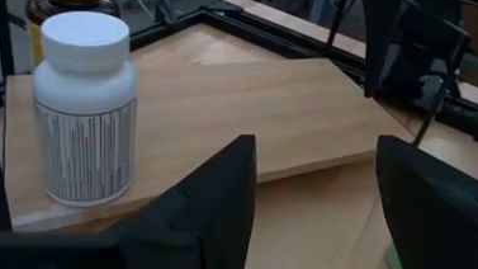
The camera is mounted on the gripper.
the white bottle at column 85, row 76 long side (inches): 5.3
